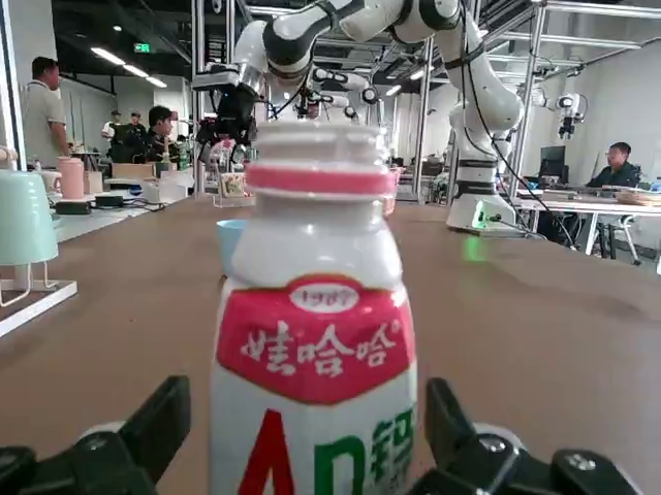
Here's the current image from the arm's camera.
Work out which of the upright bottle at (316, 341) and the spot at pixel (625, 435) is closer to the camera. The upright bottle at (316, 341)
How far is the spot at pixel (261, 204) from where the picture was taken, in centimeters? 10.0 cm
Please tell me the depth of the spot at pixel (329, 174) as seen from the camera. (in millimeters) 92 mm
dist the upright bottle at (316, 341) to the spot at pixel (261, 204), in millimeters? 36 mm
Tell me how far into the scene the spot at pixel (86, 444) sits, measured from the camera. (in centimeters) 9.5 cm
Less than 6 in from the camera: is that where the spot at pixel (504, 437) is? Yes
